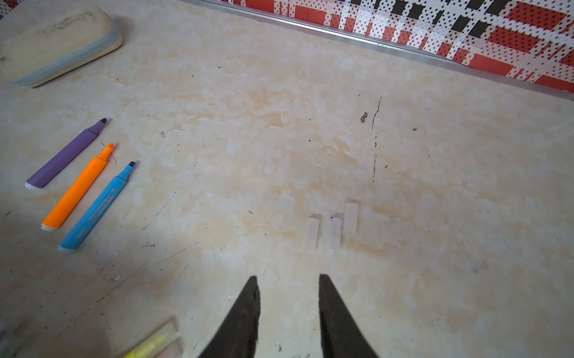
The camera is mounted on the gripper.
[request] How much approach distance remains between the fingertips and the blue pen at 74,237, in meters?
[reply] approximately 0.12 m
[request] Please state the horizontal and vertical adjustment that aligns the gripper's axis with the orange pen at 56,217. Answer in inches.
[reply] left 11 in / down 3 in
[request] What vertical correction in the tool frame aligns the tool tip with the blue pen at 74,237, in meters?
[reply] down 0.08 m
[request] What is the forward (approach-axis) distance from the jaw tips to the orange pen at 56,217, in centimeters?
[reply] approximately 14 cm
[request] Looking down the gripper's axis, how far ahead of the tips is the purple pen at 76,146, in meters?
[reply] approximately 0.21 m
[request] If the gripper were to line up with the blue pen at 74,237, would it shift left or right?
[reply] left
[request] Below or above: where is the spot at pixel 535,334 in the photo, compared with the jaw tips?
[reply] below
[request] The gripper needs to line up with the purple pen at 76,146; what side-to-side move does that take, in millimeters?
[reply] left 307 mm
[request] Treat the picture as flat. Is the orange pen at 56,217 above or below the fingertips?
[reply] above
